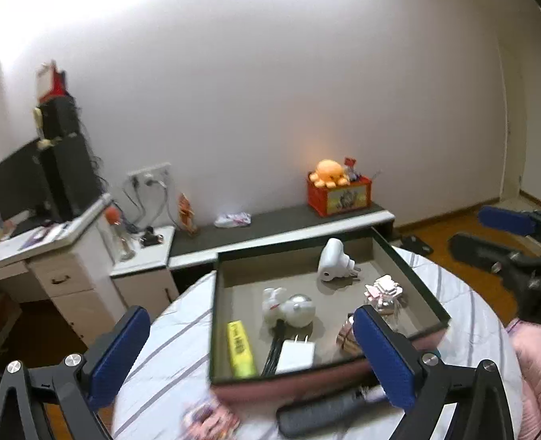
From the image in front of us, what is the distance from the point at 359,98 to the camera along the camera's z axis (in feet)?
4.207

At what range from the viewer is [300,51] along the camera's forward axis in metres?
1.102

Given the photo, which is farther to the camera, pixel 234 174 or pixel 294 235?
pixel 234 174

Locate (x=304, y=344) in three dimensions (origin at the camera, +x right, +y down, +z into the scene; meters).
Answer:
(0.041, 0.141, 0.256)

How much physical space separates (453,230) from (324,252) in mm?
1973

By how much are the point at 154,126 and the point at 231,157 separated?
44.1 centimetres

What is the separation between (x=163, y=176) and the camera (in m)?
1.198

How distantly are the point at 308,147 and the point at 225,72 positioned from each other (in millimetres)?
606

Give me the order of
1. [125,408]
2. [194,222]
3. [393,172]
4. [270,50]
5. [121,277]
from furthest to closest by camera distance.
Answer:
1. [393,172]
2. [194,222]
3. [270,50]
4. [121,277]
5. [125,408]

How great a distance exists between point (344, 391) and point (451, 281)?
275mm

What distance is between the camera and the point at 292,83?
1168 mm

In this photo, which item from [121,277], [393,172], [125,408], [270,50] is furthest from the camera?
[393,172]

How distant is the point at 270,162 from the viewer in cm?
131.8

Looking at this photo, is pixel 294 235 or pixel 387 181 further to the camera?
pixel 387 181

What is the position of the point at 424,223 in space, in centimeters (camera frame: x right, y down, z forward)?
(131.1, 1.2, 180.0)

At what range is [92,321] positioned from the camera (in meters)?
0.837

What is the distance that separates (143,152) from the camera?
1120 millimetres

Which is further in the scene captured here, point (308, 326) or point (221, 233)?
point (221, 233)

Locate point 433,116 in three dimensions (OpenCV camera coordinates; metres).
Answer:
(1.246, -0.796, 1.445)

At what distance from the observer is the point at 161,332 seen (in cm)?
31.2

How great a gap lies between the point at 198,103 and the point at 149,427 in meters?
1.252

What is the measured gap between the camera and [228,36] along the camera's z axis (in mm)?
986

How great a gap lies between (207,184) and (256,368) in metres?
1.136
